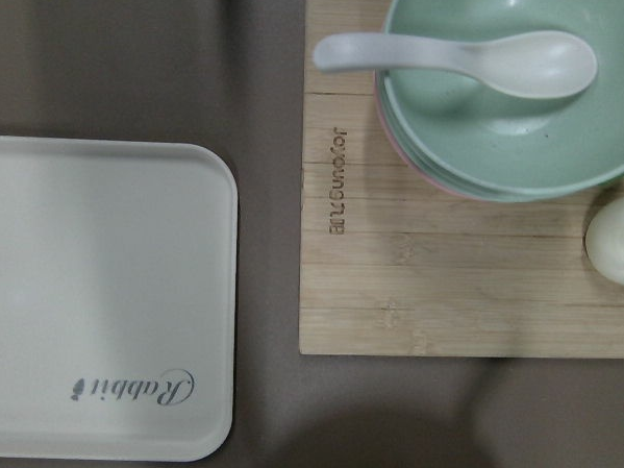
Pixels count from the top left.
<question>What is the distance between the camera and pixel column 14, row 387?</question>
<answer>Roughly 0.352 m from the viewpoint.</answer>
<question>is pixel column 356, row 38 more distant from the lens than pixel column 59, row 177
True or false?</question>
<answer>false</answer>
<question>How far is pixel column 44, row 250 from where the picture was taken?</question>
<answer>It's roughly 0.340 m from the lens.</answer>
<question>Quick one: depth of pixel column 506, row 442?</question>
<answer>Somewhere near 0.362 m.</answer>
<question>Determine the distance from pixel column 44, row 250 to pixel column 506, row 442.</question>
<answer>Somewhere around 0.367 m.</answer>
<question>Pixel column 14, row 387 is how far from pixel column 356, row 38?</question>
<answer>Approximately 0.338 m.</answer>
